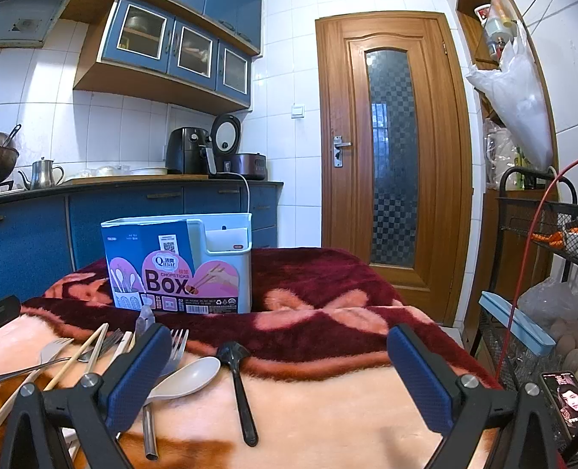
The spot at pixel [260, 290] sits 361 mm from the camera.
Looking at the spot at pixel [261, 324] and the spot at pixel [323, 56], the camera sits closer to the spot at pixel [261, 324].
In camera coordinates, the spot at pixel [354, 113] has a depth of 1337 mm.
